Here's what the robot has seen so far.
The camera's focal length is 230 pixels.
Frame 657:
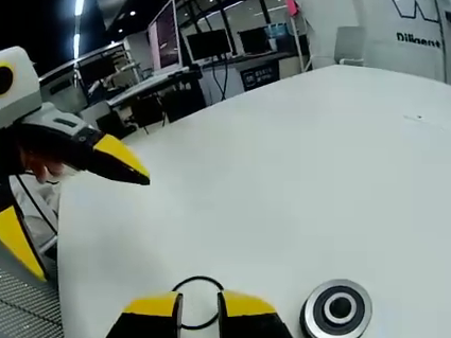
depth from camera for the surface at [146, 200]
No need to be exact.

270mm

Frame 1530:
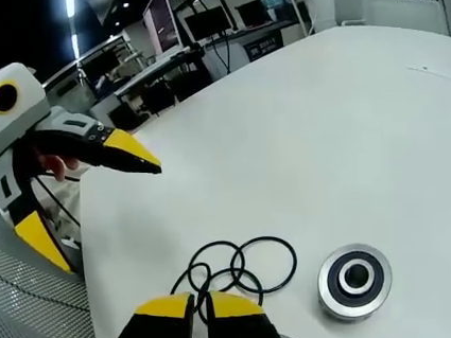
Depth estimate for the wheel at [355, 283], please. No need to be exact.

90mm

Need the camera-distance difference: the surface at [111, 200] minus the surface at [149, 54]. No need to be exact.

-3702mm

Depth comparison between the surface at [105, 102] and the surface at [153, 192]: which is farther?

the surface at [105, 102]

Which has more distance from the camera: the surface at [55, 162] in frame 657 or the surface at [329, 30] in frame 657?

the surface at [329, 30] in frame 657

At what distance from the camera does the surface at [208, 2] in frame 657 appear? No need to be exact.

3398mm

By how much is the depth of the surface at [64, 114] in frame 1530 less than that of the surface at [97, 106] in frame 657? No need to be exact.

2738mm

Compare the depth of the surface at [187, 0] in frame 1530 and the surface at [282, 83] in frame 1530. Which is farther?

the surface at [187, 0] in frame 1530

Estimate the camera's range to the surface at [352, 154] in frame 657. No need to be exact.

256mm

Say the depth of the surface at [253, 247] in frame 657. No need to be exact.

174mm

